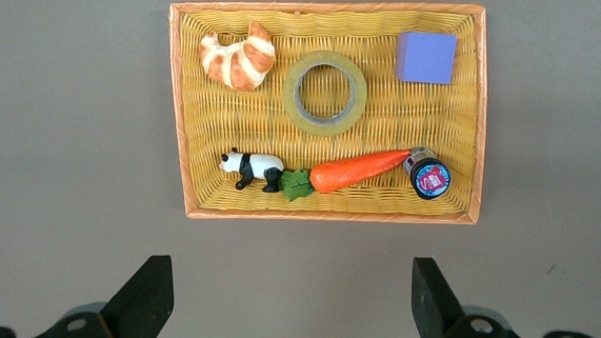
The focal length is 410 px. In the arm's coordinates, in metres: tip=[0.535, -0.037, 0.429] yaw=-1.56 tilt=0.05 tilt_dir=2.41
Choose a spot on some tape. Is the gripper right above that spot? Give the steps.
Tape: pixel (318, 125)
Spot straight below the gripper: (321, 136)
Offset right in the image: about -0.004 m
Offset up in the image: about 0.015 m
Image right, in the arm's axes = (cos(yaw), sin(yaw)) = (cos(-1.56), sin(-1.56)) = (0.011, -1.000)
Image up, in the arm's axes = (-sin(yaw), cos(yaw)) = (1.000, 0.011)
Move = offset right * image right + offset up * image up = -0.004 * (0.011, -1.000) + 0.015 * (1.000, 0.011) = (0.015, 0.004) m
Target = tip + move = (0.535, -0.037) + (0.015, 0.004) = (0.550, -0.033) m
Distance to move = sqrt(0.015^2 + 0.004^2) = 0.016 m
Lined up (within 0.02 m)? 0.016 < 0.02, so yes
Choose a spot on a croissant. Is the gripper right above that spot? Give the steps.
Croissant: pixel (241, 65)
Spot straight below the gripper: (321, 136)
Offset right in the image: about -0.101 m
Offset up in the image: about 0.098 m
Image right, in the arm's axes = (cos(yaw), sin(yaw)) = (cos(-1.56), sin(-1.56)) = (0.011, -1.000)
Image up, in the arm's axes = (-sin(yaw), cos(yaw)) = (1.000, 0.011)
Move = offset right * image right + offset up * image up = -0.101 * (0.011, -1.000) + 0.098 * (1.000, 0.011) = (0.097, 0.102) m
Target = tip + move = (0.535, -0.037) + (0.097, 0.102) = (0.632, 0.065) m
Distance to move = sqrt(0.097^2 + 0.102^2) = 0.141 m
Lined up (within 0.02 m)? 0.141 >= 0.02, so no
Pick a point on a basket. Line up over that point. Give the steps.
Basket: pixel (406, 115)
Spot straight below the gripper: (321, 136)
Offset right in the image: about 0.121 m
Offset up in the image: about 0.024 m
Image right, in the arm's axes = (cos(yaw), sin(yaw)) = (cos(-1.56), sin(-1.56)) = (0.011, -1.000)
Image up, in the arm's axes = (-sin(yaw), cos(yaw)) = (1.000, 0.011)
Move = offset right * image right + offset up * image up = 0.121 * (0.011, -1.000) + 0.024 * (1.000, 0.011) = (0.025, -0.121) m
Target = tip + move = (0.535, -0.037) + (0.025, -0.121) = (0.560, -0.158) m
Distance to move = sqrt(0.025^2 + (-0.121)^2) = 0.124 m
Lined up already (within 0.02 m)? 0.124 >= 0.02, so no
